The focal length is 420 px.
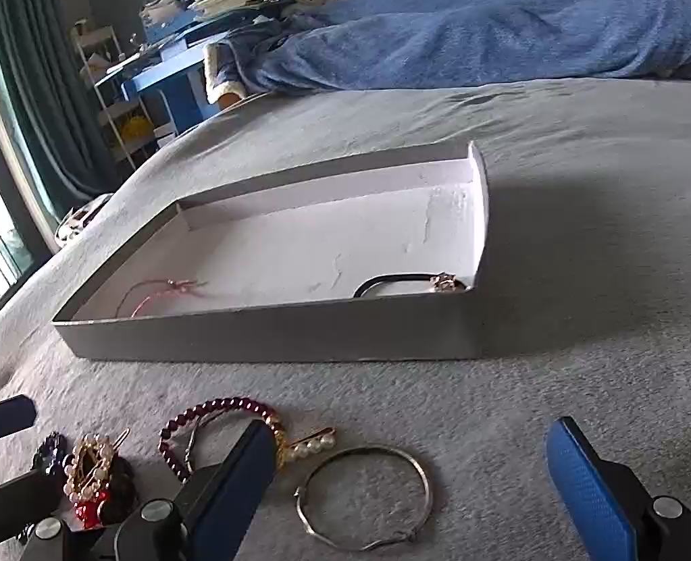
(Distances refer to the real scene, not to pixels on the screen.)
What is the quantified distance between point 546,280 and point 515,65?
0.763 metres

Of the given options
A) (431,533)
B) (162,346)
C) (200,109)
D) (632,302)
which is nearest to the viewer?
(431,533)

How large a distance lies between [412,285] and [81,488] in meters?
0.206

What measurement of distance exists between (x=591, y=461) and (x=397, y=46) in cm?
99.8

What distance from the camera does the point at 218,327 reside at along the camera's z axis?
195 mm

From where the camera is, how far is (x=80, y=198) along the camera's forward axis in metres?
1.703

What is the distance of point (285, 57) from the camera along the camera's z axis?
0.974 meters

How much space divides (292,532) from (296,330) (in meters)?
0.086

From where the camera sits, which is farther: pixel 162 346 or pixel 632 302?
pixel 162 346

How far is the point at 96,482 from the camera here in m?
0.154

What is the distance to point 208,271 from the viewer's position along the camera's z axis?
1.036ft

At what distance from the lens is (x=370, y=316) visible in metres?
0.166

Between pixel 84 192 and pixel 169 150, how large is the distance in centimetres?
136.0

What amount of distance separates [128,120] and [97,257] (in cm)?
196.3

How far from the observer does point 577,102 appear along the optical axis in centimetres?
48.7

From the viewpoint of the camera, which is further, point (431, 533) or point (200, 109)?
point (200, 109)

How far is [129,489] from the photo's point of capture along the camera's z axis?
0.501ft

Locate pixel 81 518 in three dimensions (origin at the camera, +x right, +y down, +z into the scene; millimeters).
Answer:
(-130, 104, 142)

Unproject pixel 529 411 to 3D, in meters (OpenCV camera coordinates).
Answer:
(0.069, 0.049, 0.140)

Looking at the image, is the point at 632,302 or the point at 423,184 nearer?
the point at 632,302

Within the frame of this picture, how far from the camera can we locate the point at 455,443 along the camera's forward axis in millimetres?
140

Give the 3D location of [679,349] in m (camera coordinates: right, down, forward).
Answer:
(0.143, 0.027, 0.135)

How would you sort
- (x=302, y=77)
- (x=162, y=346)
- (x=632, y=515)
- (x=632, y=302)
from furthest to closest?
(x=302, y=77)
(x=162, y=346)
(x=632, y=302)
(x=632, y=515)
